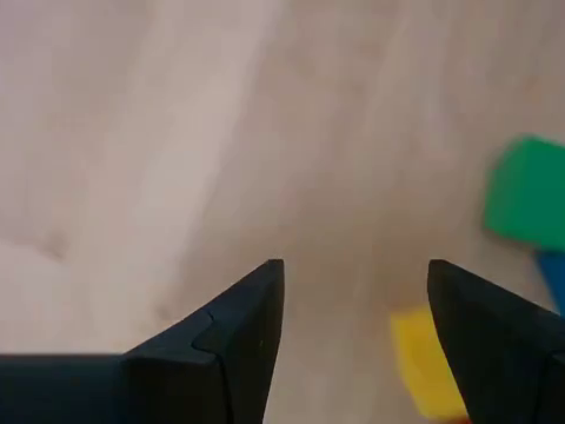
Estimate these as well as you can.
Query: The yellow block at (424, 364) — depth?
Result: 0.129 meters
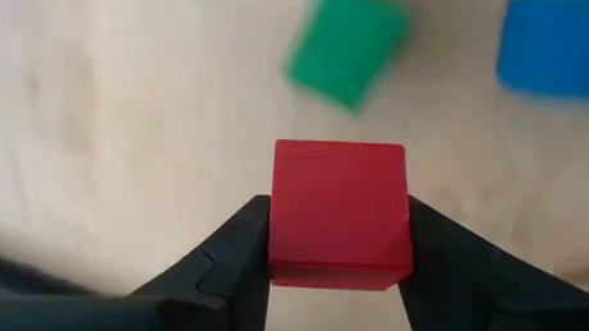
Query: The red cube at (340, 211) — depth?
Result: 0.090 meters
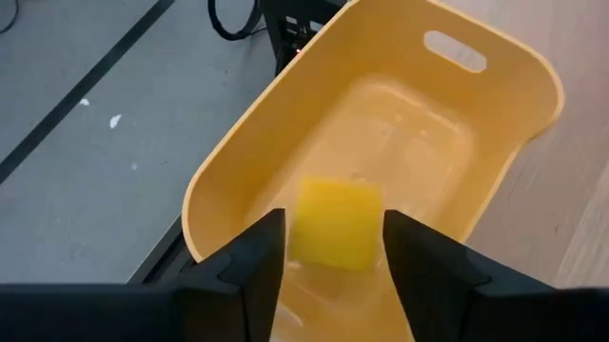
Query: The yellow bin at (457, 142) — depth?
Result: 0.174 meters
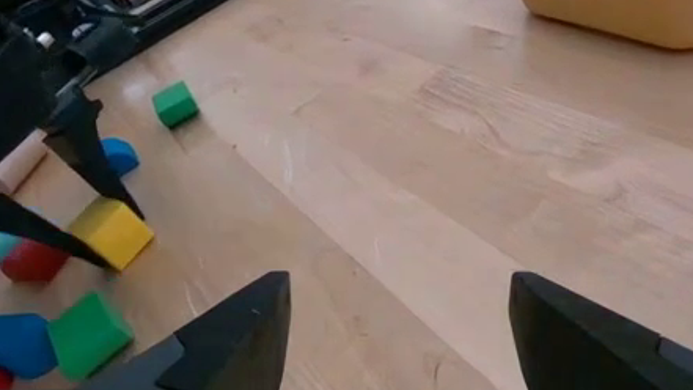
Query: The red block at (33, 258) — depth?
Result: 0.318 meters
